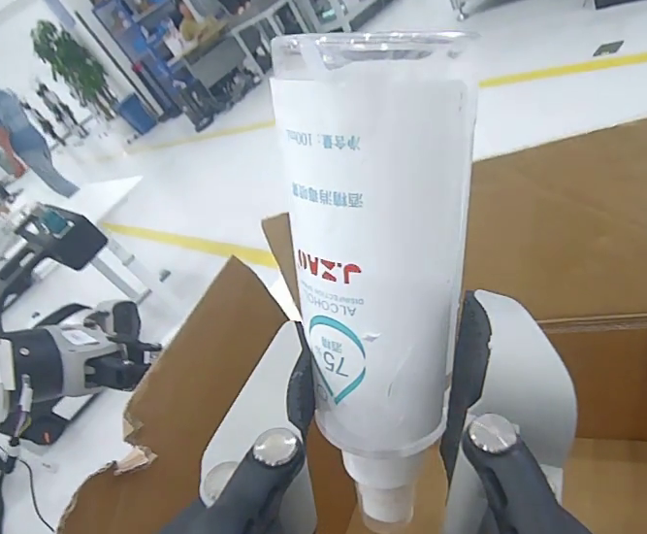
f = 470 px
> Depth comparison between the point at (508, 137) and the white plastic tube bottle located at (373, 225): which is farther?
The point at (508, 137) is the farther one.
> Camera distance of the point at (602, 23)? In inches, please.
Looks like 92.3 inches.
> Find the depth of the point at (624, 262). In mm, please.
I'd say 278 millimetres.
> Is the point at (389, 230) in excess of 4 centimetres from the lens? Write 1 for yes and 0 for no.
1
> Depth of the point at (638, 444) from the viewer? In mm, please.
347 millimetres.
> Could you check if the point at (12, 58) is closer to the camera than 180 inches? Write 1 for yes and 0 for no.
0
